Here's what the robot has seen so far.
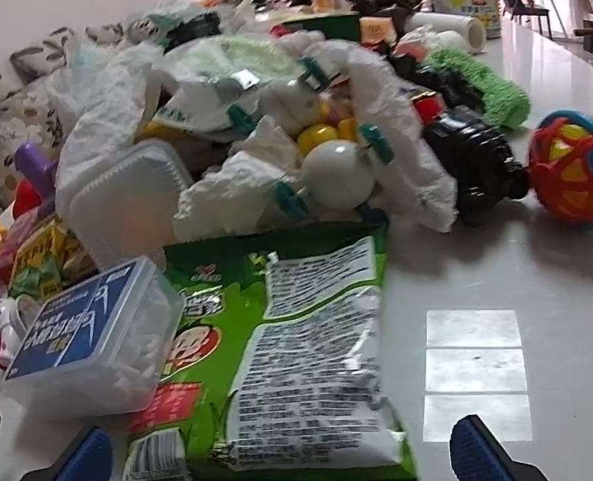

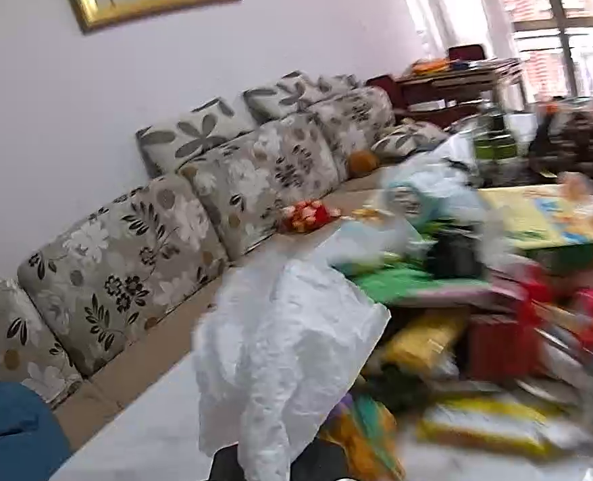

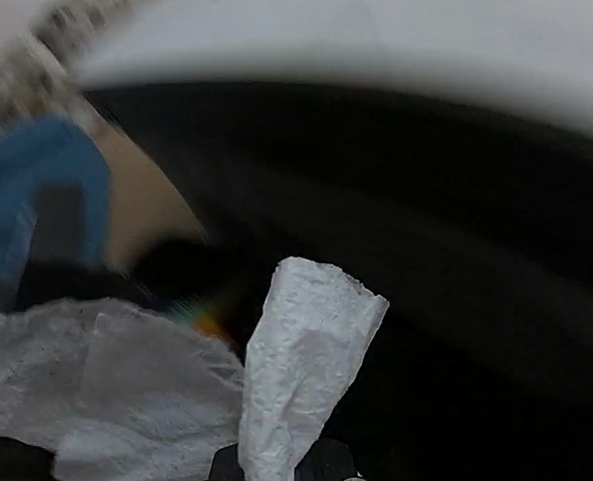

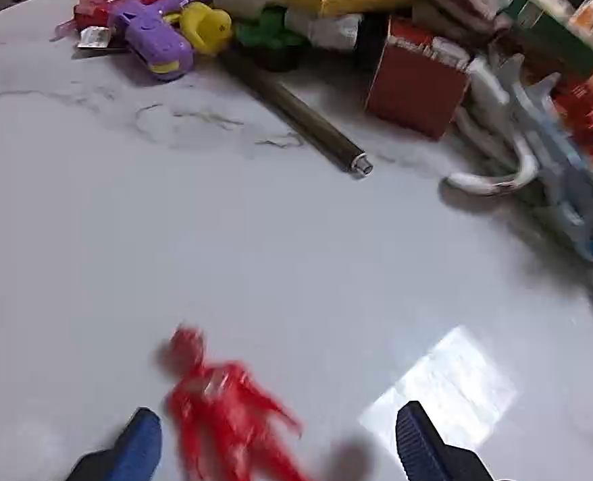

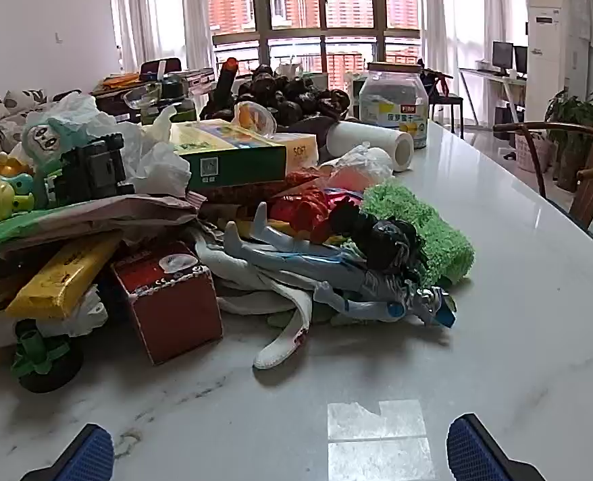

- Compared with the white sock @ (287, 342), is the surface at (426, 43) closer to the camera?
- No.
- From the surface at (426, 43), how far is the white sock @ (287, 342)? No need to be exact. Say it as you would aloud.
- Four thousand four hundred forty-one millimetres.
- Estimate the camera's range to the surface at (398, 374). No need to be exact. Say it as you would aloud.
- Two hundred eleven millimetres.
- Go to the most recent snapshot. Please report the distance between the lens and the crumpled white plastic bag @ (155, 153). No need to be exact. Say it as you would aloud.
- Two hundred fifty-seven millimetres.
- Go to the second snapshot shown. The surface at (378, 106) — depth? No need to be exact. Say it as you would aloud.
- Two thousand four hundred forty-nine millimetres.
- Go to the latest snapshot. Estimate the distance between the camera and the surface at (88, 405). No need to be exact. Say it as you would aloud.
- One hundred ninety-seven millimetres.
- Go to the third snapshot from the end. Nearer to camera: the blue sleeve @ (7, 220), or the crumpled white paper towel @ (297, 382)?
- The crumpled white paper towel.
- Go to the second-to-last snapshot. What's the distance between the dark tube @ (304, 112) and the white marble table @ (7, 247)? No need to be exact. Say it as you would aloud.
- One hundred fifty millimetres.
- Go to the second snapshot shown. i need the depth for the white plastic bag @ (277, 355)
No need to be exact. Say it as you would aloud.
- Ninety-four millimetres.
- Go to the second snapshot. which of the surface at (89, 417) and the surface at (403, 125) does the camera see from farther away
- The surface at (403, 125).
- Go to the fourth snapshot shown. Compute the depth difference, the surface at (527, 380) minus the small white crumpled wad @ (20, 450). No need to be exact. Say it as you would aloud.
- Forty-six millimetres.
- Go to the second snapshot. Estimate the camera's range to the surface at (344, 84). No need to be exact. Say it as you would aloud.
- Two thousand four hundred seventeen millimetres.
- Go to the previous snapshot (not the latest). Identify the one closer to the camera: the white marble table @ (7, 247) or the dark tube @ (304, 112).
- The white marble table.
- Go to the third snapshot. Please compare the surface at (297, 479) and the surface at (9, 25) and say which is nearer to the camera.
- The surface at (297, 479).
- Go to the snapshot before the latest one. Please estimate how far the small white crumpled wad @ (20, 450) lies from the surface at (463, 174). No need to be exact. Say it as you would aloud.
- Two hundred twelve millimetres.
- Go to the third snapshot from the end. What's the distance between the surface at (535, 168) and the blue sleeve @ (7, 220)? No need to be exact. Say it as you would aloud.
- Eight hundred ninety-three millimetres.
